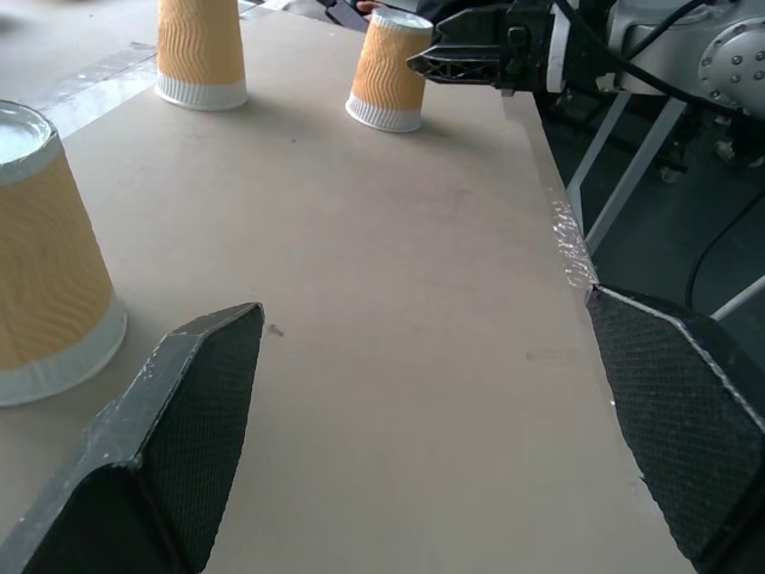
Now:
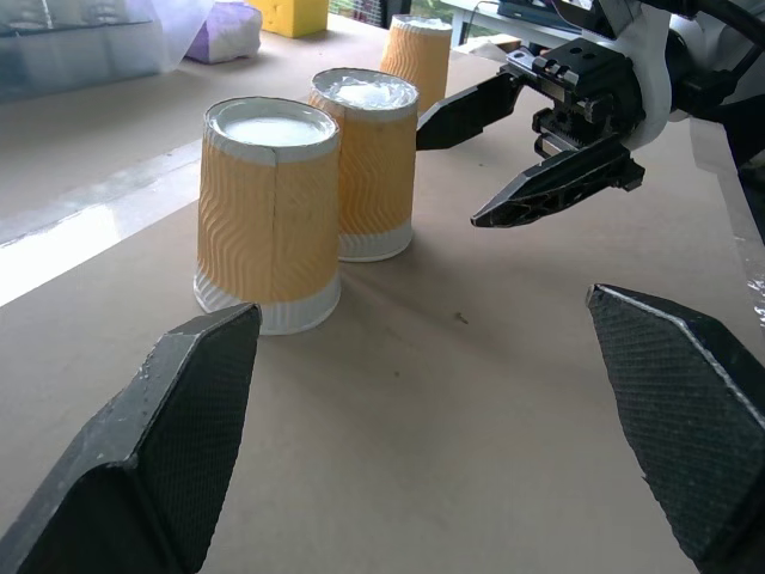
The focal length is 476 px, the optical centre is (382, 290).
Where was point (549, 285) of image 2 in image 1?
[370, 267]
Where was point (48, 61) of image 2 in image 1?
out of view
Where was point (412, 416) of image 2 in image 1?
hidden
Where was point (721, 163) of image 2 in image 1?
[528, 114]
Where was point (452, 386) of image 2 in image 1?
[269, 412]
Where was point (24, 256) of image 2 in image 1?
out of view
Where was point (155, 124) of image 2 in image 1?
out of view
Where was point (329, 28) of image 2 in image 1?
out of view
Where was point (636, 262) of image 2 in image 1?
[456, 226]
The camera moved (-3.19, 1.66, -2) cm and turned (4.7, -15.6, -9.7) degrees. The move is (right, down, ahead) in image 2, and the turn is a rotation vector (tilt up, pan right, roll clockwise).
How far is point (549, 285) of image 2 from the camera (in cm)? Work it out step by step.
In image 1: (370, 267)
Lens distortion: small
Corrected for the turn = (370, 267) rotated by (-4.7, 15.6, 9.7) degrees = (502, 316)
Parallax in x = 502 - 549 = -47 px
Pixels from centre = 502 - 382 = 120 px
Depth = (focal length * move right - pixels from centre * move ahead) / parallax = (476 * (-3.19) - 120 * (-2)) / (-47) = (-1518.44 - (-240)) / (-47) = -1278.44 / (-47) = 27.2 cm
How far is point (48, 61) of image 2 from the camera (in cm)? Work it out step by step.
In image 1: out of view, so can't triangulate
Depth ≈ 35.1 cm
